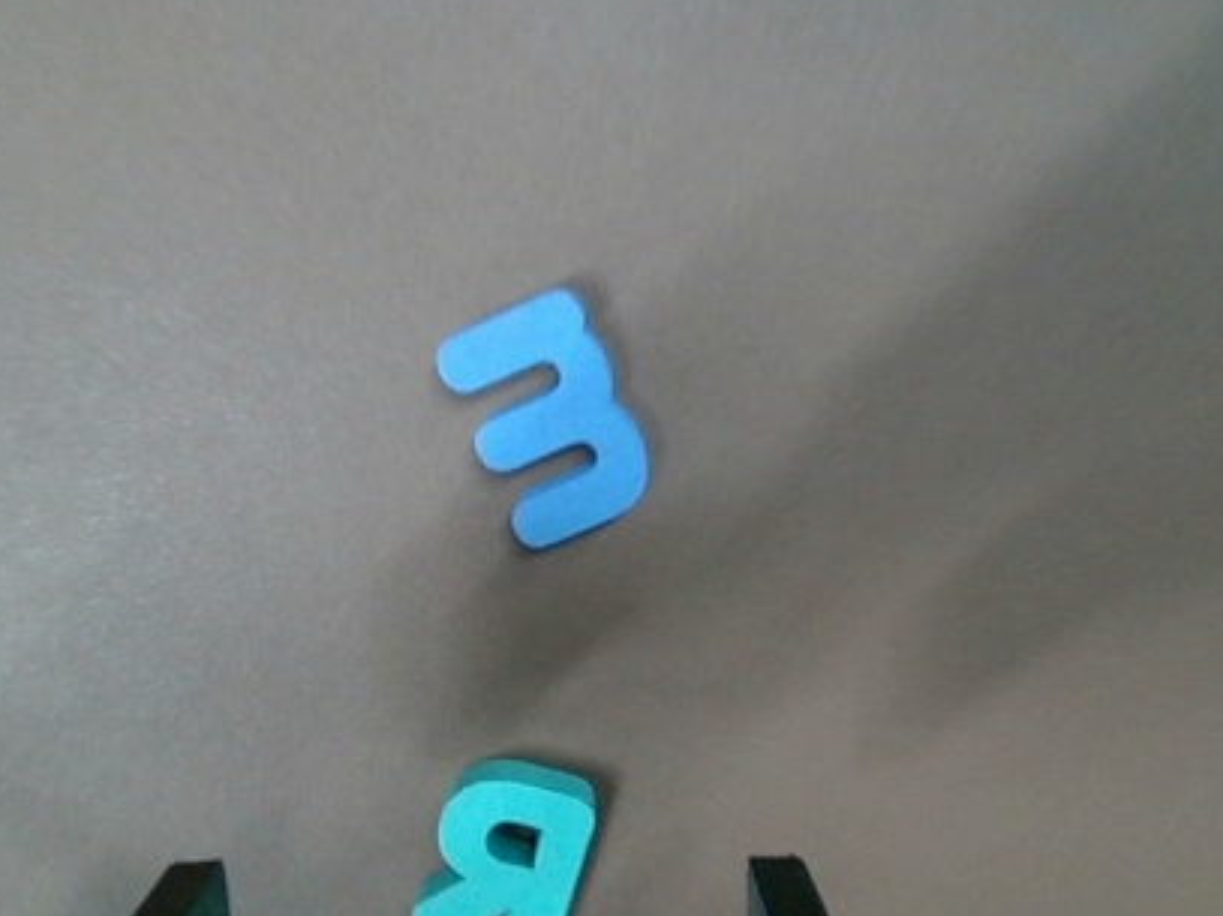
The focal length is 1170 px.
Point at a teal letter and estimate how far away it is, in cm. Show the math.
Pixel: (515, 821)
Endpoints: (440, 841), (579, 880)
Span in the image = sqrt((579 - 440)^2 + (880 - 841)^2) = 144 px
Physical span: about 2.5 cm
Distance = focal length * physical span / span in the image = 1170 * 2.5 / 144 = 20.3 cm
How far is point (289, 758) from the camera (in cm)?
20.9
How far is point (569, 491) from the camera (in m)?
0.19
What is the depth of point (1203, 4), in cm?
17.2
